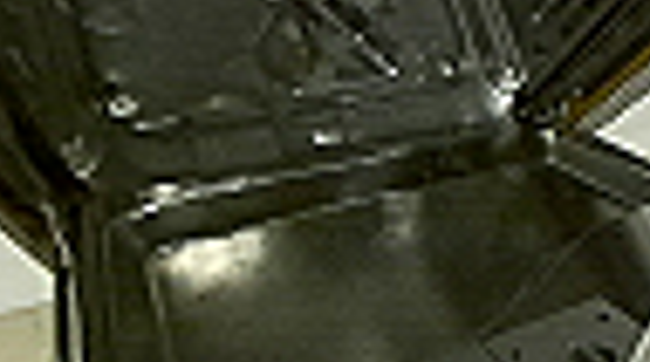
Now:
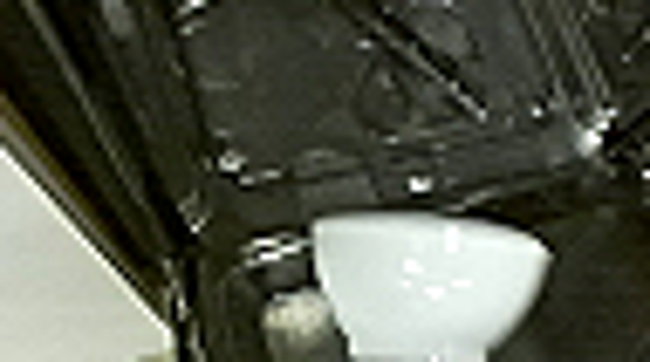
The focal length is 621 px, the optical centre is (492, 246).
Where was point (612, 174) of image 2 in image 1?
[519, 134]
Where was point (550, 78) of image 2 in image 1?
[461, 36]
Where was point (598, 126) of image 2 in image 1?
[509, 86]
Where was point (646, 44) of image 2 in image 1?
[553, 6]
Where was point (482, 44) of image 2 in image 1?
out of view
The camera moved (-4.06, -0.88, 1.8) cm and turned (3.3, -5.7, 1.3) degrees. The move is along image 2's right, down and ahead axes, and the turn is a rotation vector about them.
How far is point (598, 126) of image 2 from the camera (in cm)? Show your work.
Same point in image 1: (509, 86)
Lens distortion: small
Without the rotation = (509, 86) rotated by (-3.3, 5.7, -1.3) degrees = (567, 122)
Disparity in x = 567 - 598 = -31 px
Pixels from centre = 567 - 492 = 75 px
Depth = (focal length · move right - pixels from centre · move ahead) / disparity = (621 · (-4.06) - 75 · 1.8) / (-31) = (-2521.26 - 135) / (-31) = -2656.26 / (-31) = 85.7 cm
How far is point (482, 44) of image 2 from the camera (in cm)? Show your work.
Same point in image 1: out of view, so can't triangulate
Depth by eye ≈ 88.9 cm
